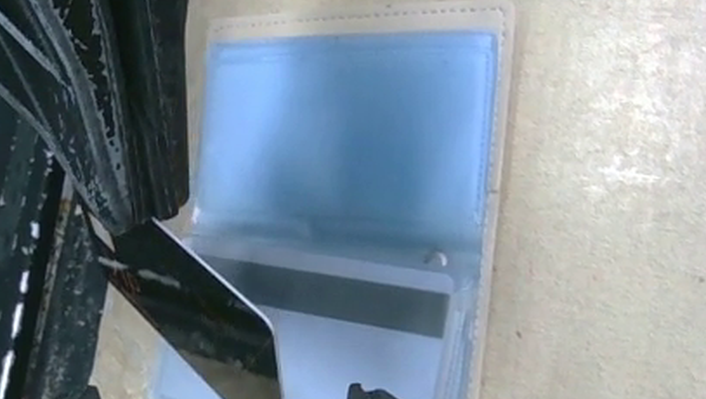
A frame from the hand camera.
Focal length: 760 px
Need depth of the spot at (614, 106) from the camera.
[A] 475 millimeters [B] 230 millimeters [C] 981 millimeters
B
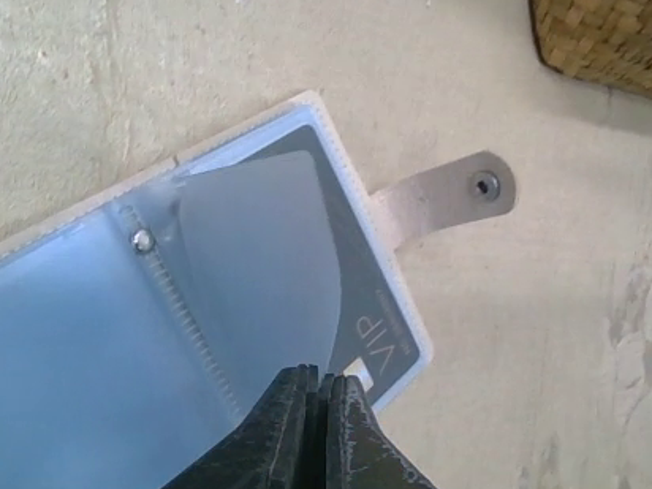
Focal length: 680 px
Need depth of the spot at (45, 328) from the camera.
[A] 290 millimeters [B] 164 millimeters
B
